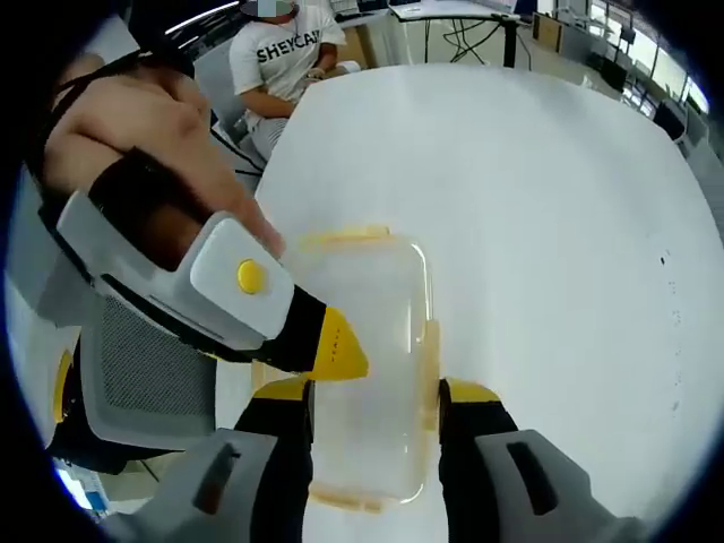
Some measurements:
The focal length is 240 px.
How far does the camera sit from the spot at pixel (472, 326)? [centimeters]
Its depth is about 18.5 cm.

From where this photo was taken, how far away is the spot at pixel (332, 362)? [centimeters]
8.5 cm, roughly.

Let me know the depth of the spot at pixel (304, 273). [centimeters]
Estimated at 23.9 cm.

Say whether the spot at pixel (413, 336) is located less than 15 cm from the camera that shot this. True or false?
False.

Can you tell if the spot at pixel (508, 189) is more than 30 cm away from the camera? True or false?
False.

